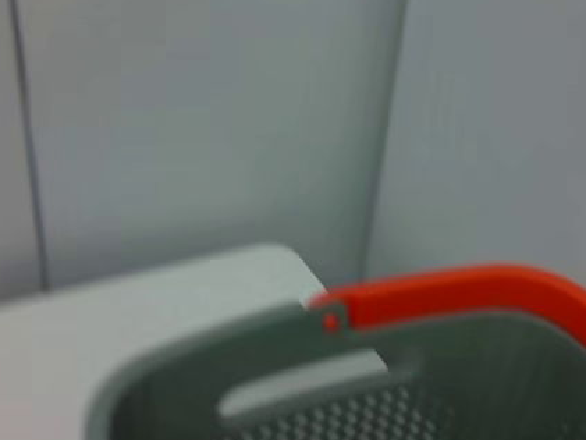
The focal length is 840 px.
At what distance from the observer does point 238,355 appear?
15.78 inches

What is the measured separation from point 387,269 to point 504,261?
20.0 cm

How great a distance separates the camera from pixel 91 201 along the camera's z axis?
27.98 inches

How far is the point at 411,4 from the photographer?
652 millimetres

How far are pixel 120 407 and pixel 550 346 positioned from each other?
0.224 m

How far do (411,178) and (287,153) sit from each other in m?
0.119

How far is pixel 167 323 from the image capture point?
66.3cm

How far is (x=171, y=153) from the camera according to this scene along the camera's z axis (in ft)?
2.346

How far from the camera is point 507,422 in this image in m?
0.482

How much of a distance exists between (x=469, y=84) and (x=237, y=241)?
0.293 meters

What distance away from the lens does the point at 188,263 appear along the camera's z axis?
72.9cm

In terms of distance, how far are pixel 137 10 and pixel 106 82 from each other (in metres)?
0.063

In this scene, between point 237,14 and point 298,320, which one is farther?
point 237,14

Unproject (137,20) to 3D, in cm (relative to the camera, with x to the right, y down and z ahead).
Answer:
(-11.6, -14.9, 62.6)

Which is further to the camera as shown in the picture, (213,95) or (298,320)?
(213,95)

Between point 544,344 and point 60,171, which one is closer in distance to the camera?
point 544,344

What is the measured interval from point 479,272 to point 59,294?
1.229 feet

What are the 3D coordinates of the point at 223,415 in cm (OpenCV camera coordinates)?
(-3.5, 9.7, 42.4)

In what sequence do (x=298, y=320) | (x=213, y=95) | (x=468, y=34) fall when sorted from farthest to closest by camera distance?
(x=213, y=95) > (x=468, y=34) > (x=298, y=320)

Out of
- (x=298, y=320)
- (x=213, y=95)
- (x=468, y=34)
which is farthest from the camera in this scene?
(x=213, y=95)

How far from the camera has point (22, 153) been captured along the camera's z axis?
0.656 metres

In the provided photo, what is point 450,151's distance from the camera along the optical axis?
637 mm

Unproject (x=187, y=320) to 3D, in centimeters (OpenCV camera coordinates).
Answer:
(-8.3, 7.9, 66.8)
